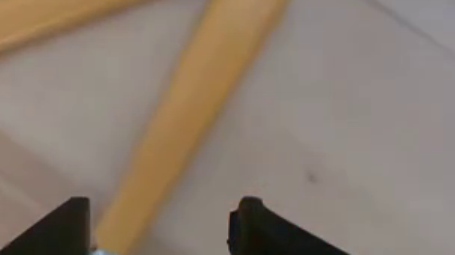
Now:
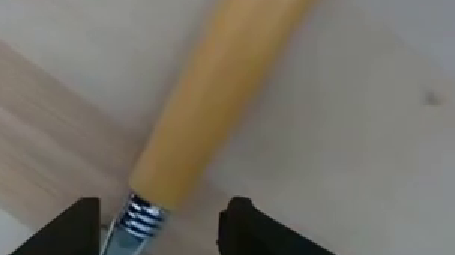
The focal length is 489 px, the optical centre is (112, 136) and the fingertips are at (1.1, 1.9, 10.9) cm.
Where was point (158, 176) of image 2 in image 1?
[117, 228]
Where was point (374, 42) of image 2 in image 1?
[271, 135]
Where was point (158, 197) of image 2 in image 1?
[116, 248]
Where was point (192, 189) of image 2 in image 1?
[143, 240]
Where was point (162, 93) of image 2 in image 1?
[120, 171]
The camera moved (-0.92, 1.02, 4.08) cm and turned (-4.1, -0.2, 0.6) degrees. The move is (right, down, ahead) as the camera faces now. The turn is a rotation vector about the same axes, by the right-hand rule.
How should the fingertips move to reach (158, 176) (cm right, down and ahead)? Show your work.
In image 1: (117, 228)
Lens distortion: small
Without the rotation = (117, 228) rotated by (4.1, 0.2, -0.6) degrees = (119, 192)
Disparity in x = 119 - 158 = -39 px
Pixels from centre = 119 - 112 = 7 px
Depth = (focal length * move right - pixels from centre * move ahead) / disparity = (489 * (-0.92) - 7 * 4.08) / (-39) = (-449.88 - 28.56) / (-39) = -478.44 / (-39) = 12.3 cm
Right of the camera = (x - centre x) * depth / focal length = (158 - 112) * 12.3 / 489 = 1.2 cm
Down from the camera = (y - centre y) * depth / focal length = (176 - 136) * 12.3 / 489 = 1.0 cm
Offset = (right, down, depth) - fingertips = (1.2, 1.0, 12.3) - (1.1, 1.9, 10.9) = (0.1, -0.9, 1.4) cm
Between the fingers? no
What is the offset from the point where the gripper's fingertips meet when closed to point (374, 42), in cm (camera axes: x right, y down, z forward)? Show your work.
In image 1: (271, 135)
Lens distortion: small
Without the rotation = (271, 135) rotated by (4.1, 0.2, -0.6) degrees = (273, 98)
Disparity in x = 273 - 374 = -101 px
Pixels from centre = 273 - 112 = 161 px
Depth = (focal length * move right - pixels from centre * move ahead) / disparity = (489 * (-0.92) - 161 * 4.08) / (-101) = (-449.88 - 656.88) / (-101) = -1106.76 / (-101) = 11.0 cm
Right of the camera = (x - centre x) * depth / focal length = (374 - 112) * 11.0 / 489 = 5.9 cm
Down from the camera = (y - centre y) * depth / focal length = (42 - 136) * 11.0 / 489 = -2.1 cm
Offset = (right, down, depth) - fingertips = (5.9, -2.1, 11.0) - (1.1, 1.9, 10.9) = (4.8, -4.0, 0.1) cm
Between the fingers? no
